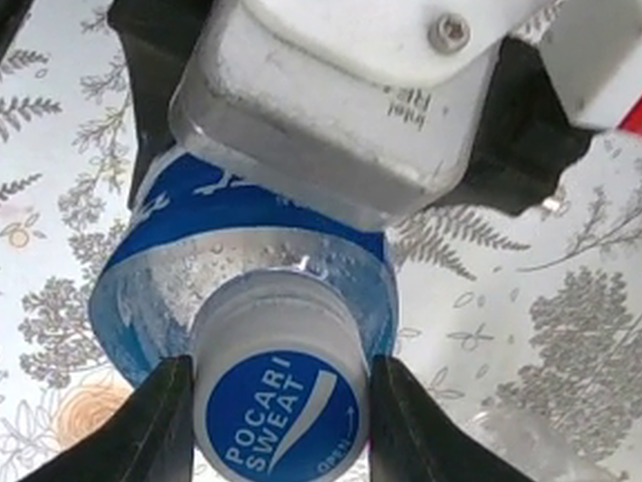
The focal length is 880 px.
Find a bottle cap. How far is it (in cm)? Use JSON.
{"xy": [279, 364], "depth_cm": 13.3}
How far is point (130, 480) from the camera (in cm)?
9.0
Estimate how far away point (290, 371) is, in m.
0.133
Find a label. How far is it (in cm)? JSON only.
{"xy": [284, 416], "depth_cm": 13.6}
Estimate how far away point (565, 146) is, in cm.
12.8
